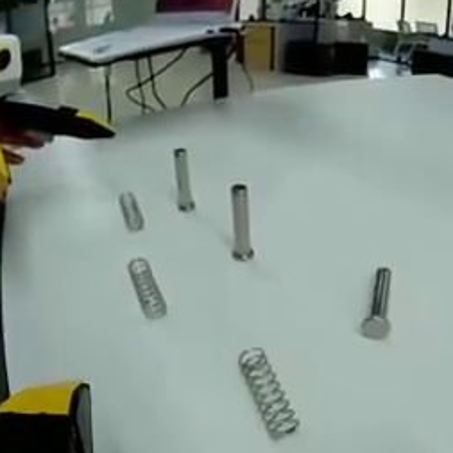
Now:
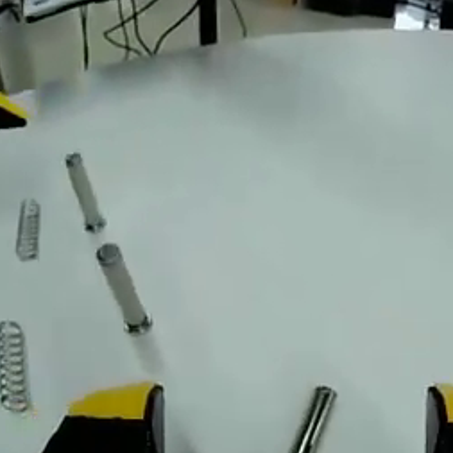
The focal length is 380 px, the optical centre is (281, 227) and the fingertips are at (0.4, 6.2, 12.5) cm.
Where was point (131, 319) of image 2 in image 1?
[239, 249]
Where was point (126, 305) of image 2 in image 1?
[238, 235]
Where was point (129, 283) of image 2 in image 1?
[246, 216]
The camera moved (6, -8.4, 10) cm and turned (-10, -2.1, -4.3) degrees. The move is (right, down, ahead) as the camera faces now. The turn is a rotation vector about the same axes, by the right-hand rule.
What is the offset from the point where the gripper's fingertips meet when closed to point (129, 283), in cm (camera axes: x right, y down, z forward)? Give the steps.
Match in image 1: (246, 216)
Lens distortion: noticeable, but triangulation still works here
Without the rotation = (246, 216) rotated by (10, 2.1, 4.3) degrees = (263, 147)
Disparity in y = 147 - 283 = -136 px
Pixels from centre = 147 - 227 = -80 px
Depth = (focal length · move down - pixels from centre · move ahead) / disparity = (380 · (-8.4) - (-80) · 10) / (-136) = (-3192 - (-800)) / (-136) = -2392 / (-136) = 17.6 cm
Right of the camera ≈ -7.5 cm
Down from the camera ≈ 2.8 cm
Offset = (right, down, depth) - fingertips = (-7.5, 2.8, 17.6) - (0.4, 6.2, 12.5) = (-7.9, -3.4, 5.1) cm
Between the fingers? no
